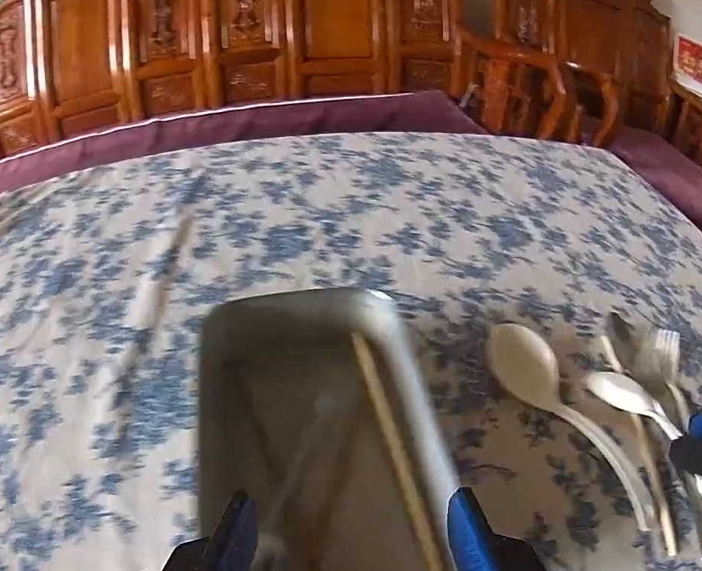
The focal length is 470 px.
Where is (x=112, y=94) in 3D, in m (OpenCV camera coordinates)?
(-0.648, -0.567, 1.105)

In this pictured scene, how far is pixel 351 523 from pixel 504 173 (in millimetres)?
503

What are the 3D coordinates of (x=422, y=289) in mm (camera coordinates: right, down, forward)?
(60, 3, 389)

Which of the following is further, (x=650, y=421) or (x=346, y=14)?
(x=346, y=14)

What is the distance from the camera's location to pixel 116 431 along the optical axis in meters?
0.271

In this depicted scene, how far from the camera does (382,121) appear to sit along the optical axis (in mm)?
1043

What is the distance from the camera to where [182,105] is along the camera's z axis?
1168 millimetres

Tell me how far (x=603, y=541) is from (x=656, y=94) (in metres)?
1.660

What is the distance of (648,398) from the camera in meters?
0.278

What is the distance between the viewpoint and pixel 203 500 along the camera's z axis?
0.193 m

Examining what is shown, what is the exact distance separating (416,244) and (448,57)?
101.6 centimetres

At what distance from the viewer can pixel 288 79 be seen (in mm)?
1185

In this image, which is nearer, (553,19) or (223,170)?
(223,170)

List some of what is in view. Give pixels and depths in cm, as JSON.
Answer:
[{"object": "wooden chopstick", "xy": [401, 467], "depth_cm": 25.7}, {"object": "blurred metal utensil", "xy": [295, 482], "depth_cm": 24.8}, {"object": "metal tray", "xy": [416, 399], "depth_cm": 25.0}, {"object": "smaller white spoon", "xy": [621, 395], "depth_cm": 28.5}, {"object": "metal fork", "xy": [663, 354], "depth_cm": 33.2}, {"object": "large white spoon", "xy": [530, 369], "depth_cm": 30.2}]

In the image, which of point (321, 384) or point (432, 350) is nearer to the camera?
point (321, 384)

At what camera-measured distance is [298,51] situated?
3.792 ft

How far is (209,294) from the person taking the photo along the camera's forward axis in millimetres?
377

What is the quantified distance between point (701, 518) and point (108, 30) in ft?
4.899
